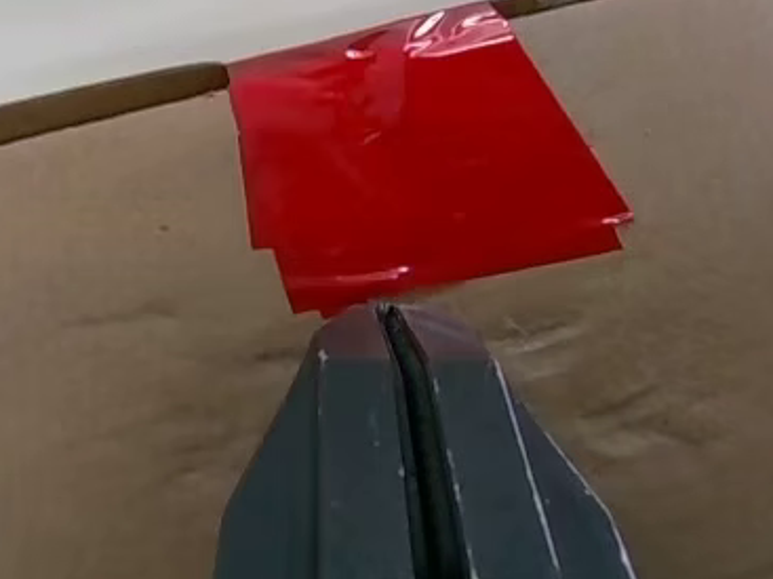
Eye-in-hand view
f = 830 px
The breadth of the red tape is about 4.9 centimeters.
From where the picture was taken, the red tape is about 12.3 centimeters away.
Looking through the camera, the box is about 10.0 centimeters away.
